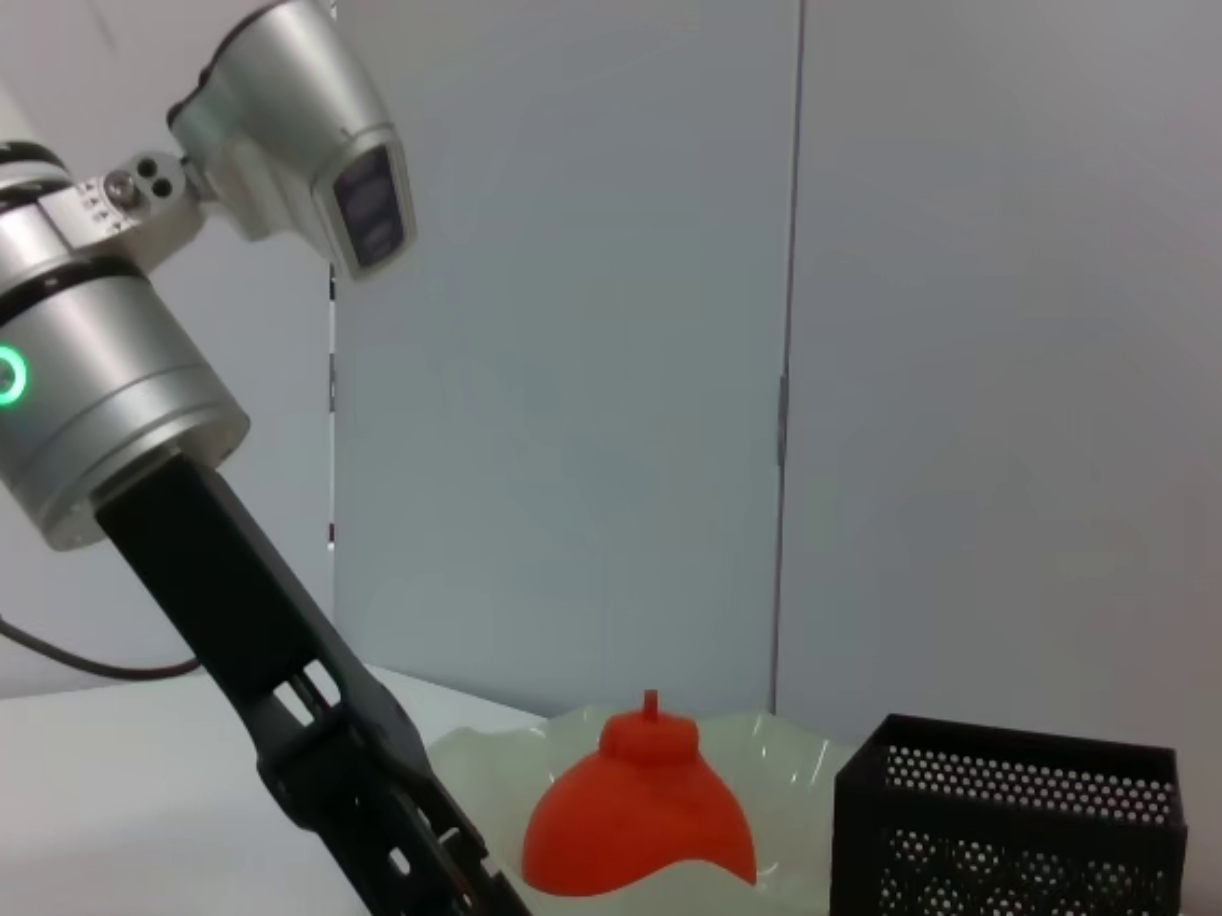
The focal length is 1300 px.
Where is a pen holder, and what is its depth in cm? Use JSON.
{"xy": [1009, 863], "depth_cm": 28.8}
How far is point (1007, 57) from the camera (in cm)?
58.9
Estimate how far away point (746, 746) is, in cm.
58.2
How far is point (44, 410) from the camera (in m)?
0.33
